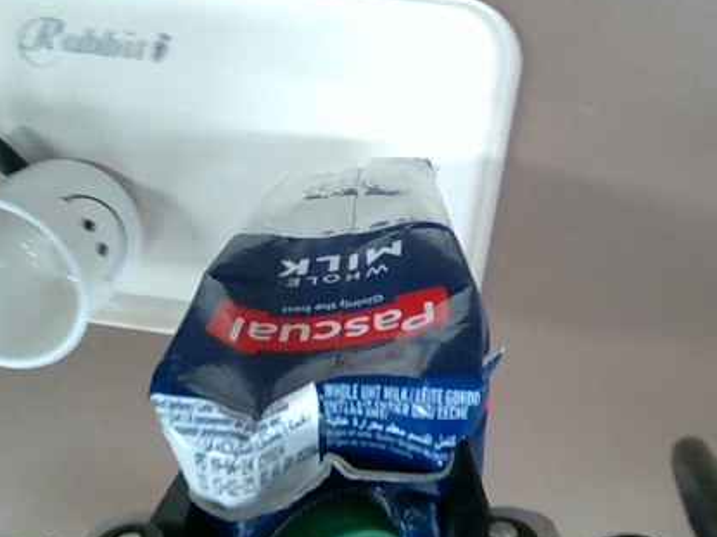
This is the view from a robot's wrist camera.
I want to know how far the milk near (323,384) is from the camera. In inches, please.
5 in
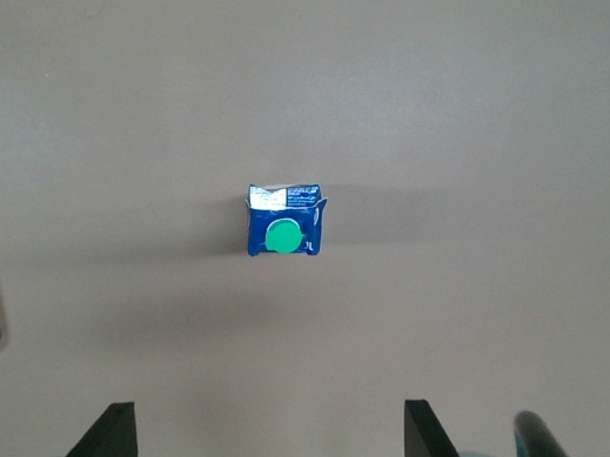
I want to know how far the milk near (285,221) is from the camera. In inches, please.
17 in
